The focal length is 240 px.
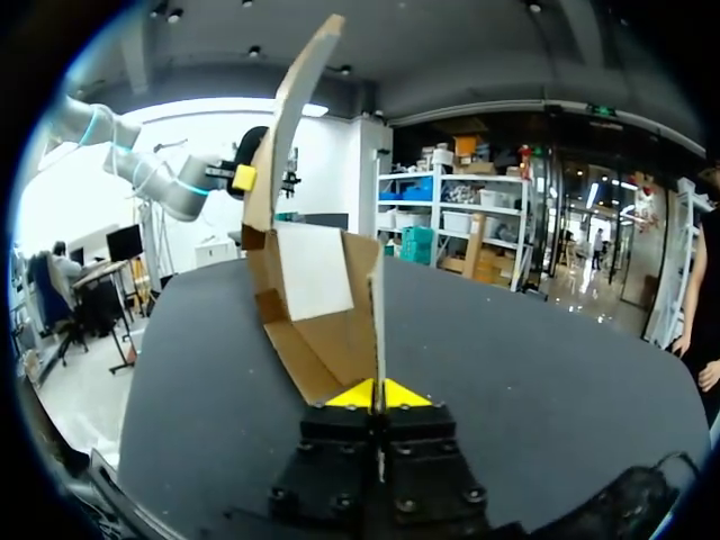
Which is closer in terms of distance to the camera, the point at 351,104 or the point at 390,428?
the point at 390,428

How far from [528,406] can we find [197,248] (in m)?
3.021

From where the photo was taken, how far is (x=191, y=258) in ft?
7.422

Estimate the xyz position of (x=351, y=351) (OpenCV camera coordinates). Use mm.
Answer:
(-18, 46, 170)

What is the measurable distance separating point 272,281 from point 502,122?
3939 millimetres

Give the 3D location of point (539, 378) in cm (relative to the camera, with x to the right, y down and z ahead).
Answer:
(18.0, 9.9, 20.2)

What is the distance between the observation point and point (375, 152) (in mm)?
3420

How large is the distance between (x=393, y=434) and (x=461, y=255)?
308.3 cm

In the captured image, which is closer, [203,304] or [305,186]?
[203,304]

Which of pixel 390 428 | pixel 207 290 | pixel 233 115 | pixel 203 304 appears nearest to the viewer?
pixel 390 428

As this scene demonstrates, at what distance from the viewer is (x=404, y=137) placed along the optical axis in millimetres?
3548

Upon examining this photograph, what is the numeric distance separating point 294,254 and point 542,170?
2.995 meters

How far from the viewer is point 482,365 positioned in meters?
0.236

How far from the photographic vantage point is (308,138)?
9.685 ft

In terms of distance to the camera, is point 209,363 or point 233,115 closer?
point 209,363

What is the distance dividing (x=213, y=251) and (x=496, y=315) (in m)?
2.837

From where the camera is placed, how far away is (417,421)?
71mm

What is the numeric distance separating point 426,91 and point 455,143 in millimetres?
923

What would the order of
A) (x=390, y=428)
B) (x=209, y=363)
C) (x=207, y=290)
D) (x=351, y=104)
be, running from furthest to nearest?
(x=351, y=104) > (x=207, y=290) > (x=209, y=363) > (x=390, y=428)

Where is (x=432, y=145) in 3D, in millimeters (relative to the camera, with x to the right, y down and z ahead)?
(935, -2393, 3331)

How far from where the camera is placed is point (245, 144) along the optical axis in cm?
25.4

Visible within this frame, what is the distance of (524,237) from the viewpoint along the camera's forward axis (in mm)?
2219

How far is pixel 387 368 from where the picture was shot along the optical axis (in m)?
0.233
